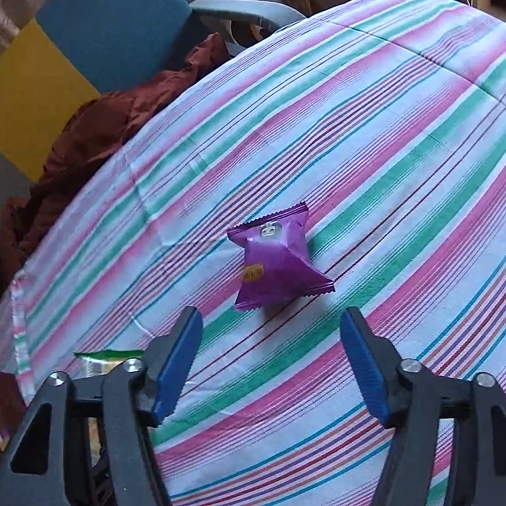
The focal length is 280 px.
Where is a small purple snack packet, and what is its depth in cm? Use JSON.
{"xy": [277, 271], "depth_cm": 15.0}
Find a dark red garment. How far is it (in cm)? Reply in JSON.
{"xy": [109, 120], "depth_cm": 38.3}
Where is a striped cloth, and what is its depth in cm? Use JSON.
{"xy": [461, 170], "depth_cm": 15.9}
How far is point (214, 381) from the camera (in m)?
0.17
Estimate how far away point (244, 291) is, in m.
0.16
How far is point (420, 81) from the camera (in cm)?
20.0
